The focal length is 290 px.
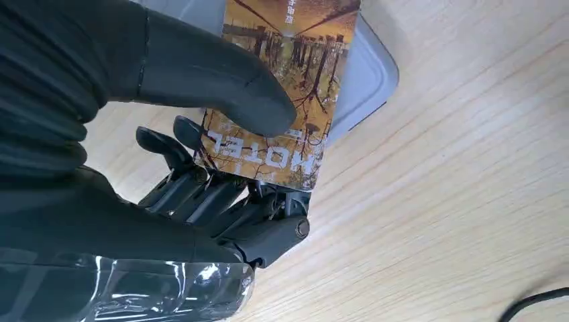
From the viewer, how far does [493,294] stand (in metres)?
0.181

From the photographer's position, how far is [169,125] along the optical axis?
164 millimetres

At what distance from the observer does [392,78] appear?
123 millimetres

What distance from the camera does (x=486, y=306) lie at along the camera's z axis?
186 mm

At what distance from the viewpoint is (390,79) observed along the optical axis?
0.123 metres

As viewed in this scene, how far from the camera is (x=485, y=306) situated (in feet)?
0.610
